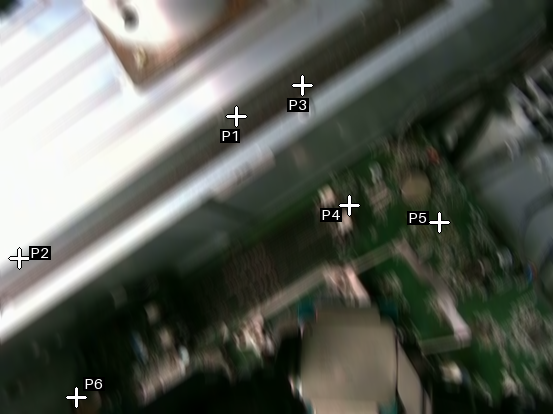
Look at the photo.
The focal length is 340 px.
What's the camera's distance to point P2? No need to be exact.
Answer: It's roughly 11 cm from the lens.
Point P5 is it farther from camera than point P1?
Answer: yep
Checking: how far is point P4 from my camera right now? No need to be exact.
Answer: 24 cm.
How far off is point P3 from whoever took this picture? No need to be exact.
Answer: About 10 cm.
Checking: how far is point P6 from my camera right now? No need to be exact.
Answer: Roughly 23 cm.
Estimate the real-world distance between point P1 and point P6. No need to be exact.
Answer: Looks like 24 cm.
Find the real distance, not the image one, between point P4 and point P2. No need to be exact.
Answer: Roughly 19 cm.
